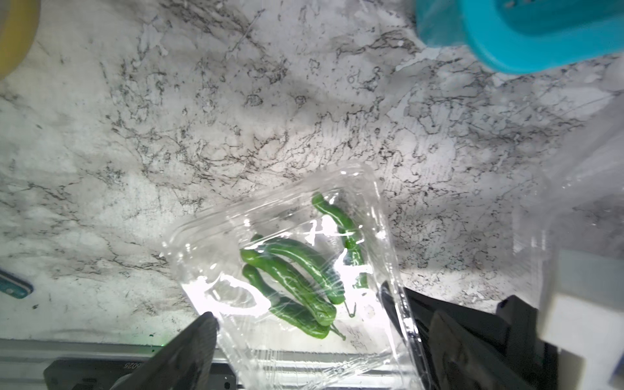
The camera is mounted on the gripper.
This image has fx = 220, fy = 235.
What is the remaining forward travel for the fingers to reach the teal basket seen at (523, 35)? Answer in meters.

0.045 m

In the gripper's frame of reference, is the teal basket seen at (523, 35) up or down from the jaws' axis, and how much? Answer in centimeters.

up by 10.3 cm

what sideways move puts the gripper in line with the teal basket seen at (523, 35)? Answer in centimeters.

right by 8.4 cm

